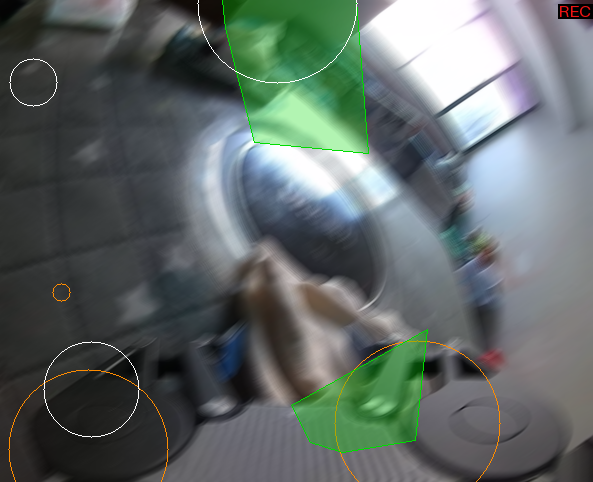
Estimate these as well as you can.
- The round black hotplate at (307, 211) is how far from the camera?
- 306 millimetres
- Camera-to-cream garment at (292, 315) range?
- 158 millimetres
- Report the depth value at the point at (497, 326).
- 1819 millimetres
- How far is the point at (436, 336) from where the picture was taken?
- 407 millimetres
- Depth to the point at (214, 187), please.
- 220 millimetres
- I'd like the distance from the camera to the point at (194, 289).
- 165 millimetres
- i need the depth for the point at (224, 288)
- 183 millimetres
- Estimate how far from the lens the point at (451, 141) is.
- 2689 millimetres
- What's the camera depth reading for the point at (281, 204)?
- 278 millimetres
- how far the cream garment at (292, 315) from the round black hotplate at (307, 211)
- 172 millimetres
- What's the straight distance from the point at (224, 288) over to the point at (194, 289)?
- 24 millimetres
